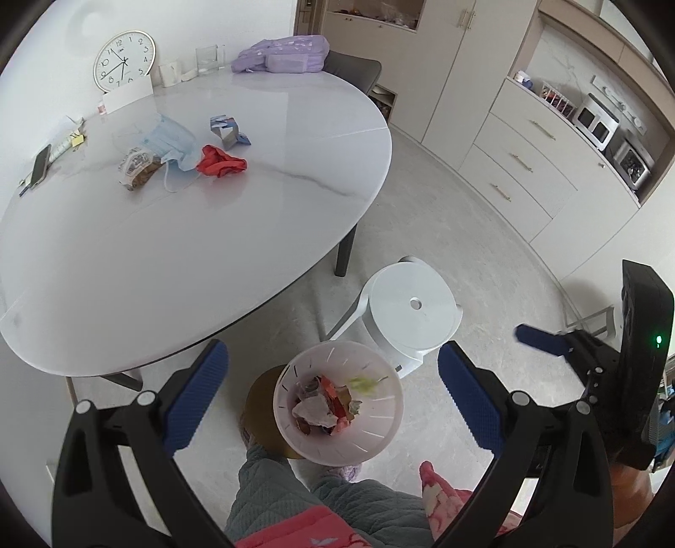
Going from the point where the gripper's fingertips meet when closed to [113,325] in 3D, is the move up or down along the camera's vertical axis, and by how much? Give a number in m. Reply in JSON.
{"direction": "down", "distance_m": 0.029}

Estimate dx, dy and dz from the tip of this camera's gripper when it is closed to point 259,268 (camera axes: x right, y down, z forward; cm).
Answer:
(-8.7, -4.2, 17.5)

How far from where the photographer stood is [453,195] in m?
1.68

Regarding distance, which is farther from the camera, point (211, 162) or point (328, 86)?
point (328, 86)

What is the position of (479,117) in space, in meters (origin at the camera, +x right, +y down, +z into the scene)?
(1.031, -1.098, 1.366)

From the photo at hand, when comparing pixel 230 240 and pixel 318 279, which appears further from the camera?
pixel 318 279

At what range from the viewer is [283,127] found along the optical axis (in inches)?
18.90

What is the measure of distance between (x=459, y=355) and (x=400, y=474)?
1.06m

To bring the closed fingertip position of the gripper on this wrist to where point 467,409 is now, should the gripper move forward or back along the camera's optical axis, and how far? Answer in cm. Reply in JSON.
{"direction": "back", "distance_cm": 5.3}

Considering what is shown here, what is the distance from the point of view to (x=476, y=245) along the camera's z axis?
1.47 meters

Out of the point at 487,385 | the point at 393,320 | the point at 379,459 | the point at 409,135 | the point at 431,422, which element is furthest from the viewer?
the point at 409,135

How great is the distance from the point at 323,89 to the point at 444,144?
1.51 meters

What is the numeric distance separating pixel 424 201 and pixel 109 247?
166.4 centimetres

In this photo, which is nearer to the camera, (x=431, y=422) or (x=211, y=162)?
(x=211, y=162)

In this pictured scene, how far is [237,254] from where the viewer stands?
1.019ft

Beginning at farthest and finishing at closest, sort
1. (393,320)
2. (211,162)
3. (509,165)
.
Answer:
(509,165), (393,320), (211,162)

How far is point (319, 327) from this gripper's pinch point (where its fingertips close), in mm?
960

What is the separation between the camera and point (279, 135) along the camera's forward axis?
462 millimetres

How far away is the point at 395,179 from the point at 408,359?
1.37 m

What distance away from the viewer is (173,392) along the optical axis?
0.07 meters

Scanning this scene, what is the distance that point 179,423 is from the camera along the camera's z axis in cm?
6.4

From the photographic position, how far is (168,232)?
312mm

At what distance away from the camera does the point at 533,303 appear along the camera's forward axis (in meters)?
1.30

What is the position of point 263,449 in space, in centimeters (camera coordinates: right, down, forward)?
(-20.2, 52.0, 62.6)

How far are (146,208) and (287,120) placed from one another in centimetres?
35.2

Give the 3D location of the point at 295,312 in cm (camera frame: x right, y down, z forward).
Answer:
(-15.4, 16.3, 108.5)

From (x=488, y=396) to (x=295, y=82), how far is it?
0.88 m
